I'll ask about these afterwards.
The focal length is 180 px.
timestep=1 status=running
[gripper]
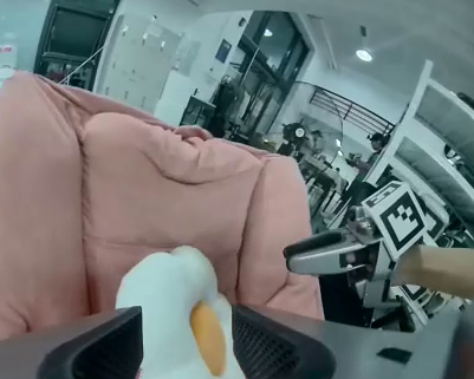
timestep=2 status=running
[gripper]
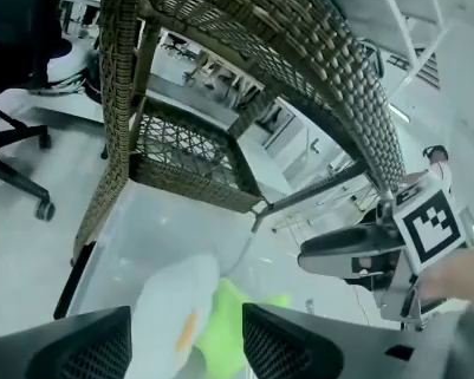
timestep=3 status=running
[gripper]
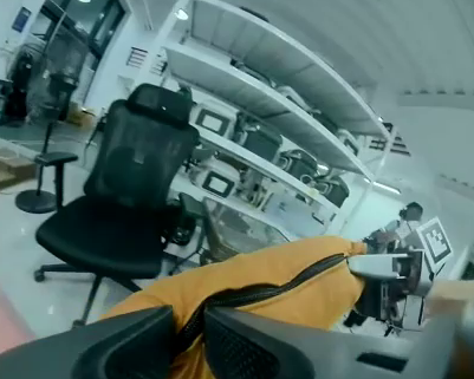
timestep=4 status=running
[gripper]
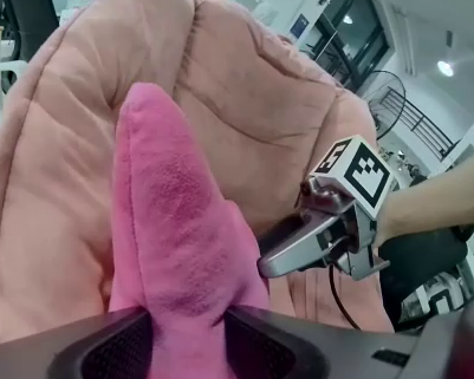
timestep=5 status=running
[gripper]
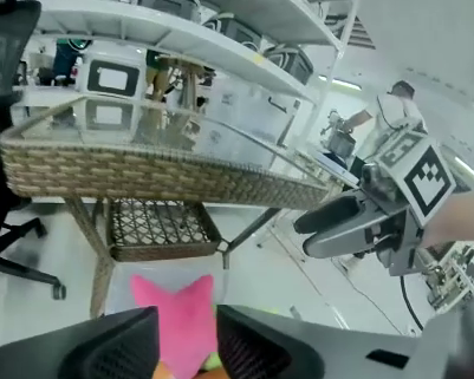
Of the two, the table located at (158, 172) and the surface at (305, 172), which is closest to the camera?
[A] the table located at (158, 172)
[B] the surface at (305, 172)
A

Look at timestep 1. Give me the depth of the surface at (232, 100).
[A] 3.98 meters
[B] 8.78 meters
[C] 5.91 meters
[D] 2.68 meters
A

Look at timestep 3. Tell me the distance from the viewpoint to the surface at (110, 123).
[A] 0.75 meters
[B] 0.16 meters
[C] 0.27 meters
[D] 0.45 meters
A

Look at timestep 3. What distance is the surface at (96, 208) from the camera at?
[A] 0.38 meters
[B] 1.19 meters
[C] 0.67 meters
C

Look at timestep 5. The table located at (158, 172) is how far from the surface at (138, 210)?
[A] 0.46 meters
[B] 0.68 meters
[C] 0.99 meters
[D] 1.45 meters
A

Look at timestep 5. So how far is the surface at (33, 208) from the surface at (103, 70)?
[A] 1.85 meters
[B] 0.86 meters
B

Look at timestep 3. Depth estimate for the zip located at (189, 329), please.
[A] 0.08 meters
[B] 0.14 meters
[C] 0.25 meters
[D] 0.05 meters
A

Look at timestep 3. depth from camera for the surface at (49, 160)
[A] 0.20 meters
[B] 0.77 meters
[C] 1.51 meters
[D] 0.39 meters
D

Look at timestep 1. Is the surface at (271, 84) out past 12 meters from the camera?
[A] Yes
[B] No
B

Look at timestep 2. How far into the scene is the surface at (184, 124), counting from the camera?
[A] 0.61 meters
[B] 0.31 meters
A

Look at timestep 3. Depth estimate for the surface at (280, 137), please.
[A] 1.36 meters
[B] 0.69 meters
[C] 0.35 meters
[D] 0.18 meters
A

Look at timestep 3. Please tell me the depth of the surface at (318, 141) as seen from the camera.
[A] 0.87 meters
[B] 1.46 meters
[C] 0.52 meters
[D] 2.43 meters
B

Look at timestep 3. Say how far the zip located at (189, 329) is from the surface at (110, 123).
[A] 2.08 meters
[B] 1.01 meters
B

